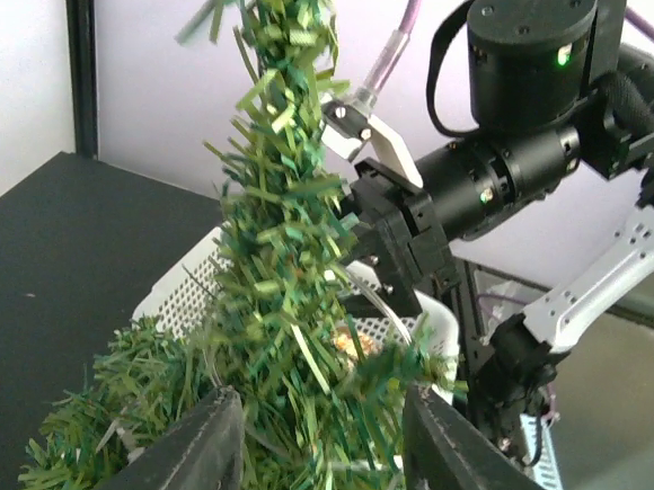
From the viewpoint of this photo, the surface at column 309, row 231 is 14 cm away.
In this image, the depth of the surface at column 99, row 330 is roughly 55 cm.
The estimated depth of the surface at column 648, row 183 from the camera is 47 cm.
